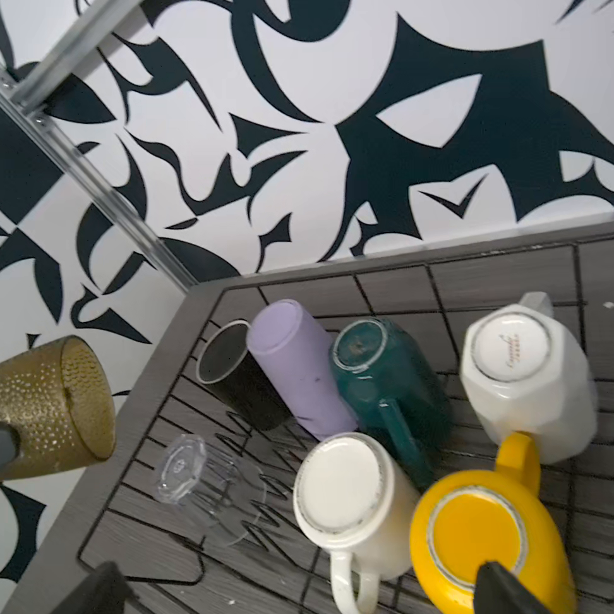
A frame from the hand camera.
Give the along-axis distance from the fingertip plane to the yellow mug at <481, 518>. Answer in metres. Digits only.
0.105
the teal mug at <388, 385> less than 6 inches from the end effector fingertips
no
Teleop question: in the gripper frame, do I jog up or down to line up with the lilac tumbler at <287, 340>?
down
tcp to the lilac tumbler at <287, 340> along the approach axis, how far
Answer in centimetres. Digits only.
26.5
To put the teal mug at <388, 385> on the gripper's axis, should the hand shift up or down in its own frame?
down
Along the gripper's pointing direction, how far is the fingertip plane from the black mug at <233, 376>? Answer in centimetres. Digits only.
31.7
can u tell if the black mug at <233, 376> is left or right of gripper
left
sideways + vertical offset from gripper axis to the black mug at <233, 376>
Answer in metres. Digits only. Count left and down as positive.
[0.065, 0.143]
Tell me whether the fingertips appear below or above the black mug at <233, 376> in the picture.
below
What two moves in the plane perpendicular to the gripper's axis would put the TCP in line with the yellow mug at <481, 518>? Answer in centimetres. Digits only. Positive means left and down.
[-10.2, 10.1]
